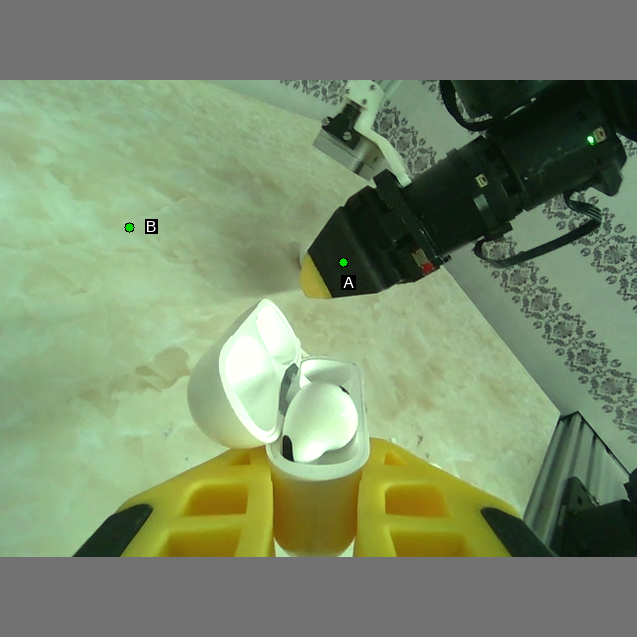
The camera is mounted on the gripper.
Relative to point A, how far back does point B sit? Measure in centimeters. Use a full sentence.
The front-to-back separation from point A back to point B is 6.6 cm.

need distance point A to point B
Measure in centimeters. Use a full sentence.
The distance from point A to point B is 18.7 cm.

